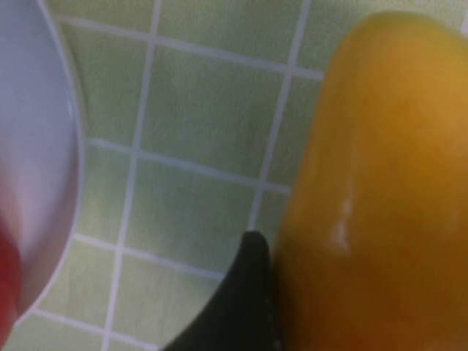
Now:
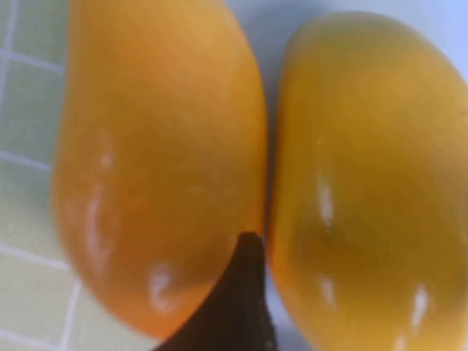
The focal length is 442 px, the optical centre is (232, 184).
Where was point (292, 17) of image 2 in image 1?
out of view
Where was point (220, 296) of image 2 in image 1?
on the gripper
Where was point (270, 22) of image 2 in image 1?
out of view
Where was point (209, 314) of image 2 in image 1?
on the gripper
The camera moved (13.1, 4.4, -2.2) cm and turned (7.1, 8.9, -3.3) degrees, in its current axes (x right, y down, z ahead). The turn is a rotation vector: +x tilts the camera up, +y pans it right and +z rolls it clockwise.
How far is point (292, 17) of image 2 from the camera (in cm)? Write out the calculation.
Same point in image 1: out of view, so can't triangulate
Depth by eye ≈ 17.4 cm
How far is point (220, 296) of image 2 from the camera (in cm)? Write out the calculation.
Same point in image 1: it moves with the camera, so can't triangulate
Depth by eye ≈ 8.1 cm
